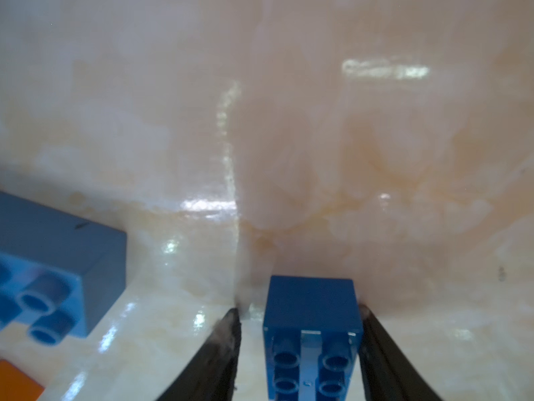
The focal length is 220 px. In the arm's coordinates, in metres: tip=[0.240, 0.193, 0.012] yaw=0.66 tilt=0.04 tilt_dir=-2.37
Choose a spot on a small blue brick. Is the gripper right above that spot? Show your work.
Small blue brick: at (313, 327)
Going straight down, the gripper lands at: (296, 322)
Offset right in the picture ≈ 0.006 m
Offset up in the picture ≈ 0.022 m (measured parallel to the ground, though from here the point appears below the landing spot)
Picture right, in the arm's axes = (cos(yaw), sin(yaw)) = (cos(0.66), sin(0.66)) = (0.790, 0.613)
Picture up, in the arm's axes = (-sin(yaw), cos(yaw)) = (-0.613, 0.790)
Move = offset right × picture right + offset up × picture up = 0.006 × (0.790, 0.613) + 0.022 × (-0.613, 0.790) = (-0.009, 0.021) m
New position = tip + move = (0.240, 0.193) + (-0.009, 0.021) = (0.231, 0.214) m
Distance to move = √((-0.009)² + 0.021²) = 0.023 m
Lined up (within 0.02 m)? 0.023 ≥ 0.02, so no
